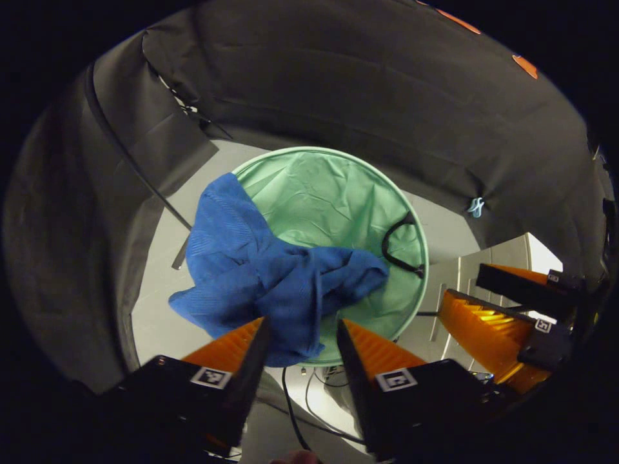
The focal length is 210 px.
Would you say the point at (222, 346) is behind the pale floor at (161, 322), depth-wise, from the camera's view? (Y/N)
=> N
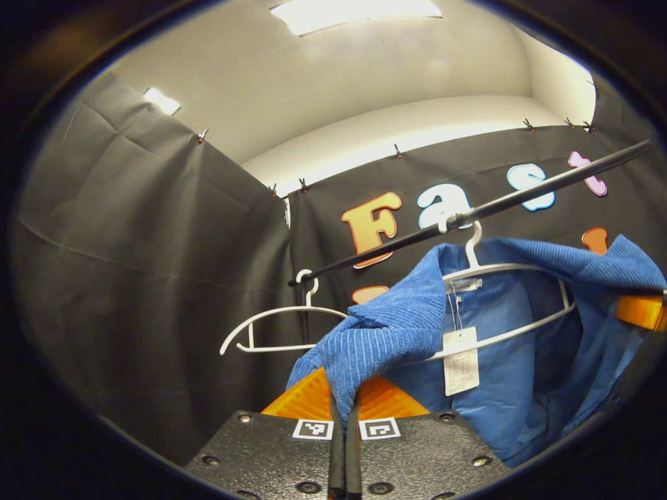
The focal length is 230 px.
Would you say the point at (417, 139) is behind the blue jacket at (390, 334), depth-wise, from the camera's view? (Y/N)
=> Y
